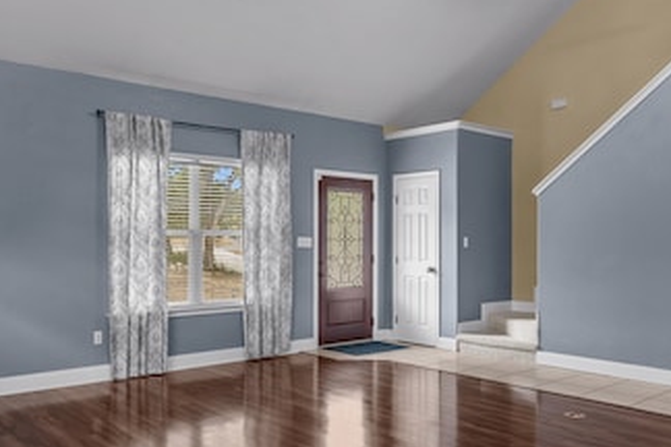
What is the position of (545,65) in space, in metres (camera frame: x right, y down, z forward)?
(2.63, -1.96, 8.25)

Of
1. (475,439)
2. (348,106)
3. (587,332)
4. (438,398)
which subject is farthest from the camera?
(348,106)

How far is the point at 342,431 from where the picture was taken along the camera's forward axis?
426 cm

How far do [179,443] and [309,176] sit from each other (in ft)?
13.4

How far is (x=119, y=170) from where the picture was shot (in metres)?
5.81

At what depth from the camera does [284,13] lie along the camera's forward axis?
6028 mm

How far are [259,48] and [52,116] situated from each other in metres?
2.02

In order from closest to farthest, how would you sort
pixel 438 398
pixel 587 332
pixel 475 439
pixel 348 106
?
1. pixel 475 439
2. pixel 438 398
3. pixel 587 332
4. pixel 348 106

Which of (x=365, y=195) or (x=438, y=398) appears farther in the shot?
(x=365, y=195)

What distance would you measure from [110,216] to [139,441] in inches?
96.2

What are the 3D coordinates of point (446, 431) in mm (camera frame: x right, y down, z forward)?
(747, 1415, 4261)

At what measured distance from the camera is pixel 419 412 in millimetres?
4741

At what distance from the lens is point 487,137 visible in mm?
8004

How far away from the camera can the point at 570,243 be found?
6.36m

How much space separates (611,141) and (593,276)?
1269mm

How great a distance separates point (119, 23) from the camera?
5.42 m

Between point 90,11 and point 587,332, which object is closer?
point 90,11

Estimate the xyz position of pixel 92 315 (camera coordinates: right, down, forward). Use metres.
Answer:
(-2.22, 0.85, 5.71)

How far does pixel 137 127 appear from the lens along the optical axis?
5934mm

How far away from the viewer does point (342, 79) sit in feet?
23.5

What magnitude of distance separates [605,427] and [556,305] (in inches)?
85.5

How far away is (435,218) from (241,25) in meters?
3.24
